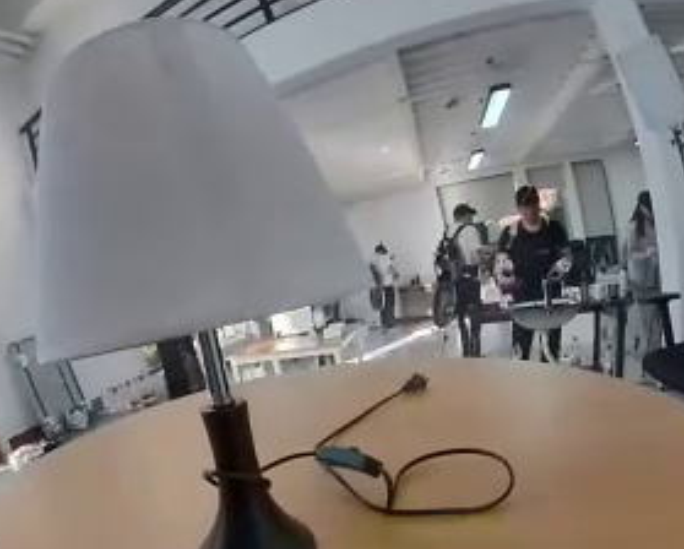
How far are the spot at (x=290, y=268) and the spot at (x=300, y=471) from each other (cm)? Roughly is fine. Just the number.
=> 27
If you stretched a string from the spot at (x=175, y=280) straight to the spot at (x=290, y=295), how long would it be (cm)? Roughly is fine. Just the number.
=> 6
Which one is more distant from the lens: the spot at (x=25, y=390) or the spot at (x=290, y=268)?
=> spot at (x=25, y=390)
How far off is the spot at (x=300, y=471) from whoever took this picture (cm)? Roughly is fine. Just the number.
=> 36
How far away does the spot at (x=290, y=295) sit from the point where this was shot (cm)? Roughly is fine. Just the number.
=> 19
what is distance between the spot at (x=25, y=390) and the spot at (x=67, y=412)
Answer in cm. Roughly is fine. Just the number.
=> 50
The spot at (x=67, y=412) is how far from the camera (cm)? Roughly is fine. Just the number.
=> 280
